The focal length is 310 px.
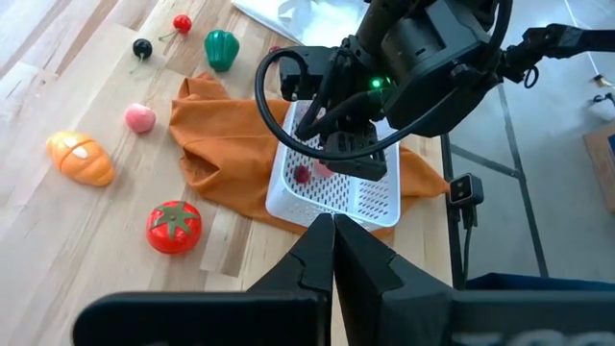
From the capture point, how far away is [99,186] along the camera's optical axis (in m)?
0.34

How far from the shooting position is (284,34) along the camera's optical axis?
54.8 cm

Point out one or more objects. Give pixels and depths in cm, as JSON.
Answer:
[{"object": "green pepper", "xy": [221, 48], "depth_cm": 43.8}, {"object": "tomato", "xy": [173, 226], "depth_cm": 30.4}]

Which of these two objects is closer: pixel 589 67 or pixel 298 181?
pixel 298 181

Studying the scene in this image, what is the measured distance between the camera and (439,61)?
203 mm

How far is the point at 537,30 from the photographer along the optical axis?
735 millimetres

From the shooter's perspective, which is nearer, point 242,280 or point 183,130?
point 242,280

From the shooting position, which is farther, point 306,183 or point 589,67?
point 589,67

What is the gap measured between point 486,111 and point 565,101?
4.399ft

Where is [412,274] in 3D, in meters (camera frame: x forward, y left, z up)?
(0.065, -0.021, -0.021)

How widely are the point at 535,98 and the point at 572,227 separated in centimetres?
124.1

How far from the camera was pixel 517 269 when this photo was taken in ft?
5.95

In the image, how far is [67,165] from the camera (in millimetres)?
311

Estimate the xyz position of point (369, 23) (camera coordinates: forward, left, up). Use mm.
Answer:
(258, -50, 127)

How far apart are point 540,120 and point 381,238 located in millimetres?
2984

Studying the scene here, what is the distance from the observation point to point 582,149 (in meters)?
2.76

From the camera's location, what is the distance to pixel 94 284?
30.0 cm

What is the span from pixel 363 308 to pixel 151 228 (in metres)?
0.29
